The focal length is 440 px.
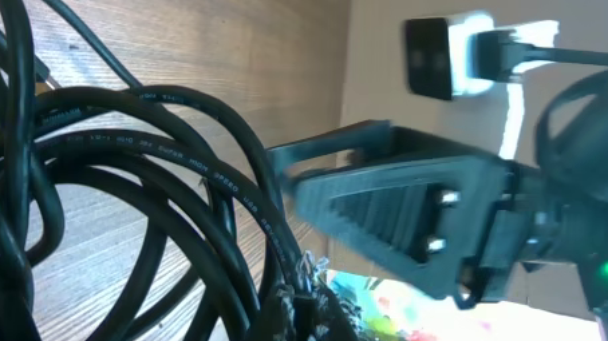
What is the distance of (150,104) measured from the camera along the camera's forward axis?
0.411ft

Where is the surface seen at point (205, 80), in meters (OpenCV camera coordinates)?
(-0.098, -0.089, 0.429)

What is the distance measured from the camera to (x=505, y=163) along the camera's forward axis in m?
0.187

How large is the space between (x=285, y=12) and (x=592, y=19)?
604 millimetres

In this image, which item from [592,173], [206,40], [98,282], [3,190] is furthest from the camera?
[206,40]

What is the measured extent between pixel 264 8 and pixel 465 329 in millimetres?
2424

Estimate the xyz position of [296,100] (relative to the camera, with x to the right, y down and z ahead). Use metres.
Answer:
(-0.012, -0.110, 0.684)

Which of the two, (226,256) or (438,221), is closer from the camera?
(226,256)

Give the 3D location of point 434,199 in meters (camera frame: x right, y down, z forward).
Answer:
(0.055, 0.012, 0.182)

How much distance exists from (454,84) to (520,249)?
0.270 feet

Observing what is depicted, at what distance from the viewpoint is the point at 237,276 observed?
0.113m

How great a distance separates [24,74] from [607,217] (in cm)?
26.1

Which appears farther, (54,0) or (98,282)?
(98,282)

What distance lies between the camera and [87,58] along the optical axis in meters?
0.289

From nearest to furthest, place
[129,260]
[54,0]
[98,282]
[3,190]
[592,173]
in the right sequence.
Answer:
1. [3,190]
2. [592,173]
3. [54,0]
4. [98,282]
5. [129,260]

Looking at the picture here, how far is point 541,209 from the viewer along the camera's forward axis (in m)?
0.205

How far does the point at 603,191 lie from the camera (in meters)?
0.216

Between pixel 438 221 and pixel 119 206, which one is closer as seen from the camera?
pixel 438 221

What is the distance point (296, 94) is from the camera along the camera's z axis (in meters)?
0.679

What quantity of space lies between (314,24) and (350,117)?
0.297m

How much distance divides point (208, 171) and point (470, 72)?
14.3 centimetres

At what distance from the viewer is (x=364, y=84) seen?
3.084 feet

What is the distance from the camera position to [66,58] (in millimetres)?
272
